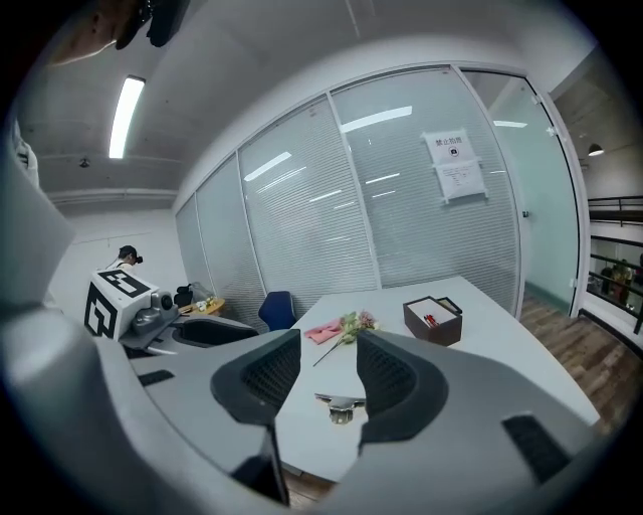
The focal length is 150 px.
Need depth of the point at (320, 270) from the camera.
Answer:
122 centimetres
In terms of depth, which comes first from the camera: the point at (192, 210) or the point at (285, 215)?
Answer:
The point at (285, 215)
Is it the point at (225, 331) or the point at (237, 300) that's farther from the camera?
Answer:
The point at (237, 300)
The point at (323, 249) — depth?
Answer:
118 centimetres
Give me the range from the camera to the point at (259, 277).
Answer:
149 centimetres
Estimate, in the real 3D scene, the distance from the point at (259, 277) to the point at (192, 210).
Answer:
182 centimetres
